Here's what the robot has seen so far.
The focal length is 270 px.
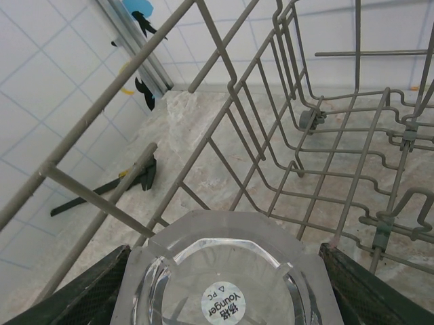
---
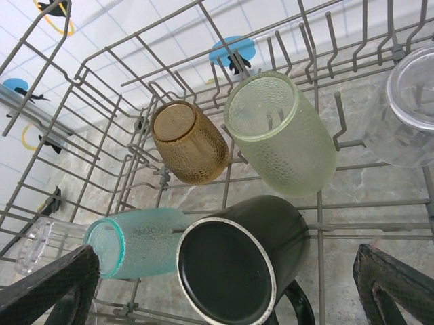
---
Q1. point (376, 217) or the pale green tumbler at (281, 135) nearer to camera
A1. pale green tumbler at (281, 135)

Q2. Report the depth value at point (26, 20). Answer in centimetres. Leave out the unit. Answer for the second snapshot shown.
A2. 47.5

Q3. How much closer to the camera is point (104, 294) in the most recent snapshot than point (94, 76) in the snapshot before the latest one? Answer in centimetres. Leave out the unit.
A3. 12.6

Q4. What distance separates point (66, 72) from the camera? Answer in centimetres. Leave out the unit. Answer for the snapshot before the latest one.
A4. 47.2

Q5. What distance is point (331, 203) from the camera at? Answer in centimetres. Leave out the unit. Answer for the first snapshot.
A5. 29.6

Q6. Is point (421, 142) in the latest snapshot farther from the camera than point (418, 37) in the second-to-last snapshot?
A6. no

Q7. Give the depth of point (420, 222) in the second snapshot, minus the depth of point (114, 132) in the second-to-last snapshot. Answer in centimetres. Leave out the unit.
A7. -33.2

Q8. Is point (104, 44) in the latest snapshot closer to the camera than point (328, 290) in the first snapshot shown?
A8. no

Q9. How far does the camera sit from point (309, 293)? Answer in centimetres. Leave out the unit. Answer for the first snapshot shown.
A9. 7.5

